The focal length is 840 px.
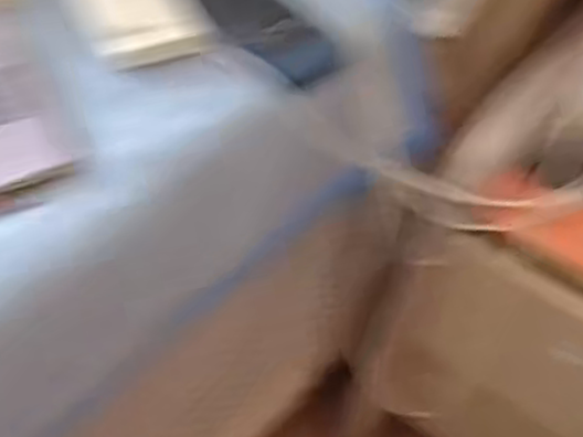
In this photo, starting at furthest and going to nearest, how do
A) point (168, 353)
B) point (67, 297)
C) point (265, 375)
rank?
point (265, 375) > point (168, 353) > point (67, 297)

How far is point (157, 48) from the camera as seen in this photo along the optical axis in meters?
0.601

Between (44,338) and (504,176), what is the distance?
0.381 meters

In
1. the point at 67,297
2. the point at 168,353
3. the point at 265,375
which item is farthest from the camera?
the point at 265,375

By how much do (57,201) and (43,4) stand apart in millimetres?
156

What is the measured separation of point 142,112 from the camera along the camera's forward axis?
575 millimetres

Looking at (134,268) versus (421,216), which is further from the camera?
(421,216)

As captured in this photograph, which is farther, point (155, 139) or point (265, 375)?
point (265, 375)

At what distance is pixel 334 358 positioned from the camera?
2.717 feet

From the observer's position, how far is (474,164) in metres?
0.708

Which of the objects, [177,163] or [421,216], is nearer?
[177,163]

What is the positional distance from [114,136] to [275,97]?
0.123 m

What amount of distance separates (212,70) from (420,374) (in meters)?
0.344

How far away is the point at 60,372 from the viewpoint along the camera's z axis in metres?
0.567

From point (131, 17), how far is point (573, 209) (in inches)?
14.44

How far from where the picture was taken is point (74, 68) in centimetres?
57.0

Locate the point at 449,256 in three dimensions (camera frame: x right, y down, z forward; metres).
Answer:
(0.122, 0.031, 0.675)

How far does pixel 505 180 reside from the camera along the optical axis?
69.6cm

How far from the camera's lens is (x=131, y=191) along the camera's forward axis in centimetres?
56.8

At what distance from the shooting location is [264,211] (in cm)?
63.9

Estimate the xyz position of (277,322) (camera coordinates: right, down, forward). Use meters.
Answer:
(-0.013, 0.090, 0.722)

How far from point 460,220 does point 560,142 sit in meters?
0.095

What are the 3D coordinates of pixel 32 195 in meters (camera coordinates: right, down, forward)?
(-0.168, -0.015, 0.535)
